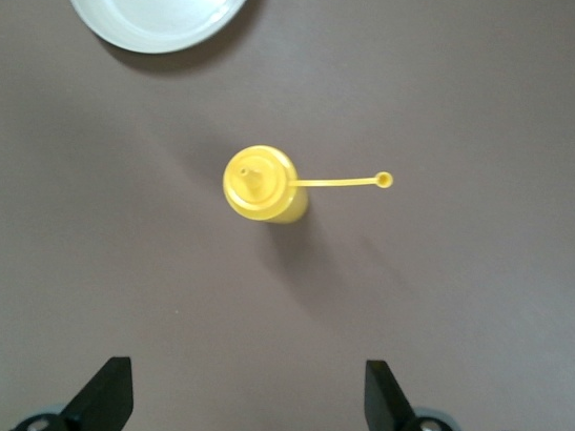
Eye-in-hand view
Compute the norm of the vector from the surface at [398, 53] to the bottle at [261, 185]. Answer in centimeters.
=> Roughly 23.1 cm in a straight line.
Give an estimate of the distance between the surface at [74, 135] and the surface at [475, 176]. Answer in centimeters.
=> roughly 40.3 cm
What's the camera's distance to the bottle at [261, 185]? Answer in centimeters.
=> About 24.3 cm from the camera.
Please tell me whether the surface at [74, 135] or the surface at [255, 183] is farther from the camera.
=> Farther: the surface at [74, 135]
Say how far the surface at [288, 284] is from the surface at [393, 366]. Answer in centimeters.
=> Straight line: 12.5 cm.
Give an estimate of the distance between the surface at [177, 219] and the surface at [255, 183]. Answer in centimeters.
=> 19.0 cm
